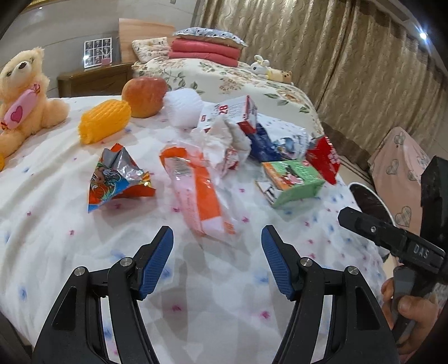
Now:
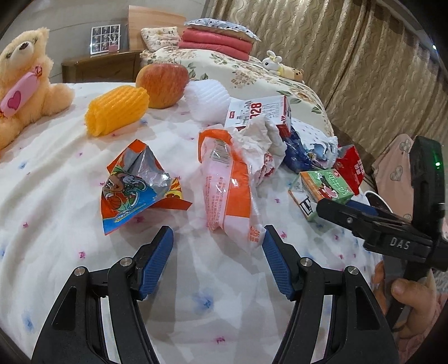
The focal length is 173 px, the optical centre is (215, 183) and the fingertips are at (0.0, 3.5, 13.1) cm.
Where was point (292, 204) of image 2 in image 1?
[258, 193]
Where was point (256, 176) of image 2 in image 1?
[218, 168]
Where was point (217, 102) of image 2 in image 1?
[189, 108]
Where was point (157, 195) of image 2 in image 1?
[130, 184]
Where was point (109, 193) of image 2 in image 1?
[95, 185]
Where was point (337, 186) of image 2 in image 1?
[305, 174]
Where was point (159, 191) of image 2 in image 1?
[133, 182]
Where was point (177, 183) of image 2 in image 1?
[148, 176]
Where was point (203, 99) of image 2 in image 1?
[177, 106]
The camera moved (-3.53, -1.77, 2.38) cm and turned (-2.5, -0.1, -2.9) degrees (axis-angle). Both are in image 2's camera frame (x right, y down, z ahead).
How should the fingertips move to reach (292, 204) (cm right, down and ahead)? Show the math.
In image 1: (258, 193)
Lens distortion: too large to triangulate
Depth by eye ≈ 17.9 cm
Right of the camera ≈ 8.6 cm
Down from the camera ≈ 2.3 cm
Offset = (right, down, depth) − fingertips = (8.6, 2.3, 17.9) − (0.0, 3.5, 13.1) = (8.6, -1.2, 4.8) cm
Between the fingers? no
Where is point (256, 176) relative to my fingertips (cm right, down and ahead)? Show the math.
In image 1: (218, 168)
Lens distortion: small
Corrected for the turn = (218, 168) rotated by (2.5, 0.1, 2.9) degrees = (219, 161)
Parallax in x = 219 − 256 = -37 px
Pixels from centre = 219 − 215 = 4 px
Depth = (focal length × move right − pixels from centre × move ahead) ÷ parallax = (173 × (-3.53) − 4 × 2.38) ÷ (-37) = (-610.69 − 9.52) ÷ (-37) = -620.21 ÷ (-37) = 16.8 cm
Right of the camera = (x − centre x) × depth ÷ focal length = (256 − 215) × 16.8 ÷ 173 = 4.0 cm
Down from the camera = (y − centre y) × depth ÷ focal length = (176 − 183) × 16.8 ÷ 173 = -0.7 cm
Offset = (right, down, depth) − fingertips = (4.0, -0.7, 16.8) − (0.0, 3.5, 13.1) = (4.0, -4.2, 3.7) cm
Between the fingers? no
